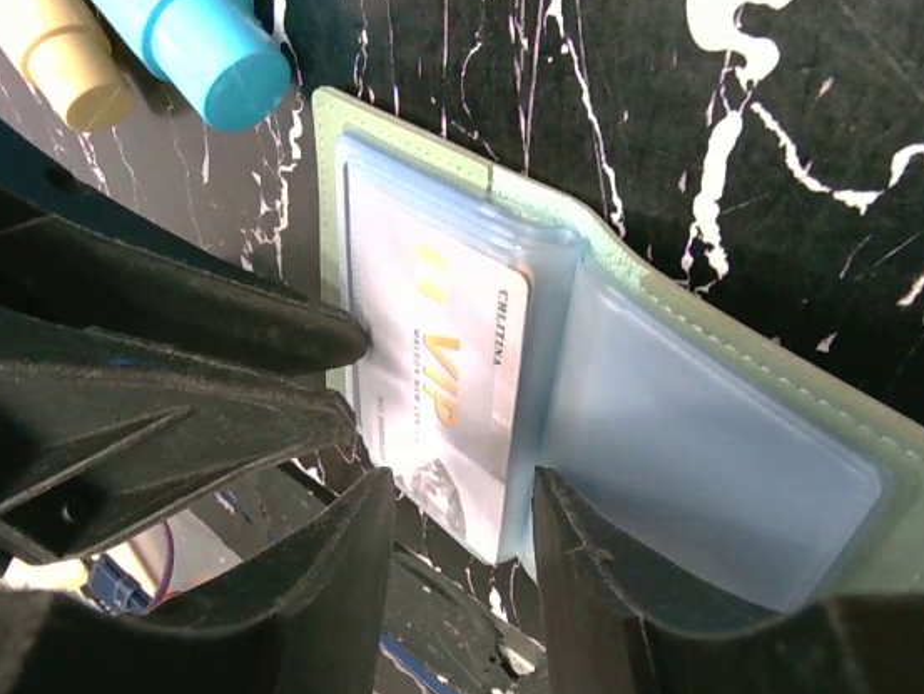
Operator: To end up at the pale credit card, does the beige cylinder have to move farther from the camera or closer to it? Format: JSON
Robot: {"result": "closer"}
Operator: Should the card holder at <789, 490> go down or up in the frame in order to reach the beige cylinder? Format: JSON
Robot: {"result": "up"}
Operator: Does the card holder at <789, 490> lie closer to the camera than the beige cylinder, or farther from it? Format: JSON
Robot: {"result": "closer"}
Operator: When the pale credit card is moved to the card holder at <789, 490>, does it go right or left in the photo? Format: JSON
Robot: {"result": "right"}
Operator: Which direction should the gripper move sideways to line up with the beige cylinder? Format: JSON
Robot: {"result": "left"}
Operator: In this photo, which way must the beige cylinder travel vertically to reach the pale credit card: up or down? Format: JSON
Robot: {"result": "down"}
